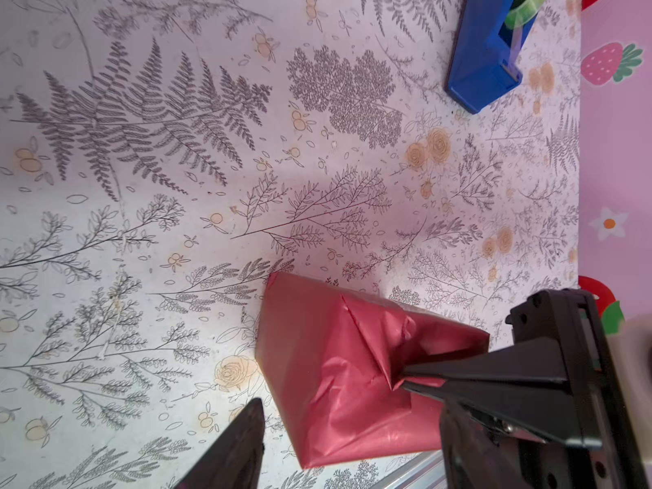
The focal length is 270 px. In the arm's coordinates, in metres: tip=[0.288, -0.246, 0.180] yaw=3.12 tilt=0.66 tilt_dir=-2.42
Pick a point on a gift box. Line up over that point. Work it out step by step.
Gift box: at (339, 340)
Where the gripper would land: (254, 311)
Gap right in the image ≈ 0.018 m
Gap up in the image ≈ 0.008 m (measured parallel to the ground, though from here the point appears below the landing spot)
Image right, in the arm's axes = (cos(yaw), sin(yaw)) = (cos(3.12), sin(3.12)) = (-1.000, 0.022)
Image up, in the arm's axes = (-sin(yaw), cos(yaw)) = (-0.022, -1.000)
Move = gap right · image right + gap up · image up = 0.018 · (-1.000, 0.022) + 0.008 · (-0.022, -1.000) = (-0.018, -0.008) m
Target = tip + move = (0.288, -0.246) + (-0.018, -0.008) = (0.270, -0.254) m
Length of the move = √((-0.018)² + (-0.008)²) = 0.01970 m
Lined up to begin with (within 0.02 m)? 0.01970 < 0.02, so yes
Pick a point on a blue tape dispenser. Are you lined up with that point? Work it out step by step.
Blue tape dispenser: at (496, 23)
Where the gripper would land: (254, 311)
Gap right in the image ≈ 0.244 m
Gap up in the image ≈ 0.278 m
Image right, in the arm's axes = (cos(yaw), sin(yaw)) = (cos(3.12), sin(3.12)) = (-1.000, 0.022)
Image up, in the arm's axes = (-sin(yaw), cos(yaw)) = (-0.022, -1.000)
Move = gap right · image right + gap up · image up = 0.244 · (-1.000, 0.022) + 0.278 · (-0.022, -1.000) = (-0.250, -0.273) m
Target = tip + move = (0.288, -0.246) + (-0.250, -0.273) = (0.038, -0.519) m
Length of the move = √((-0.250)² + (-0.273)²) = 0.370 m
Lined up (within 0.02 m)? 0.370 ≥ 0.02, so no
